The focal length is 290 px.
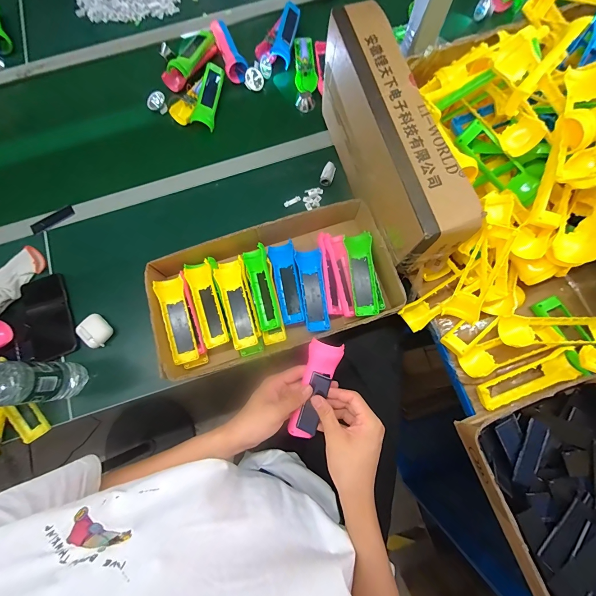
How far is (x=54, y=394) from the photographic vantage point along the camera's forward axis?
48.5cm

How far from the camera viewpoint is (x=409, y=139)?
16.01 inches

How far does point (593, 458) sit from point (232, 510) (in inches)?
19.72

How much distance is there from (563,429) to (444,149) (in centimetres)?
44.0

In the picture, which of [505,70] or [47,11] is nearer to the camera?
[505,70]

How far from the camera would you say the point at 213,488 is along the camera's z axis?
34.2 cm

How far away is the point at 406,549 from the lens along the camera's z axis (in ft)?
3.68

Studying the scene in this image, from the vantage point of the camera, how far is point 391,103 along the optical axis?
420mm

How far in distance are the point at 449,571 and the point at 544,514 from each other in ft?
2.95

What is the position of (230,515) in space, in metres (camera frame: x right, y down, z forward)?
(-0.073, 0.237, 0.313)

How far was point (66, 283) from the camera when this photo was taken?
0.60 metres

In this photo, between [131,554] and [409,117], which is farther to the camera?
[409,117]

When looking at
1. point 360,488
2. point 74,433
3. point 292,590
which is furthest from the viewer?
point 74,433

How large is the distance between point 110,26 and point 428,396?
4.912 feet

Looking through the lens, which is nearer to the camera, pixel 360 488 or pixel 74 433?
pixel 360 488

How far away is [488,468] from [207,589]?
0.36m

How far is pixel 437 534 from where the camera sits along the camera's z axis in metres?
1.06

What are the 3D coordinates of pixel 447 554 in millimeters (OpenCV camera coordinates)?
(523, 899, 1008)

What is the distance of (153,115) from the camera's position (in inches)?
28.16

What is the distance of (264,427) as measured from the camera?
0.39 m

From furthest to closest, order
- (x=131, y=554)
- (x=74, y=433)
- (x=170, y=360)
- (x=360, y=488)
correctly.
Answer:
(x=74, y=433), (x=170, y=360), (x=360, y=488), (x=131, y=554)

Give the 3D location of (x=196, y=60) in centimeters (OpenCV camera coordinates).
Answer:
(-25.4, -59.3, 71.8)

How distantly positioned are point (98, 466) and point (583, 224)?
76.4 centimetres
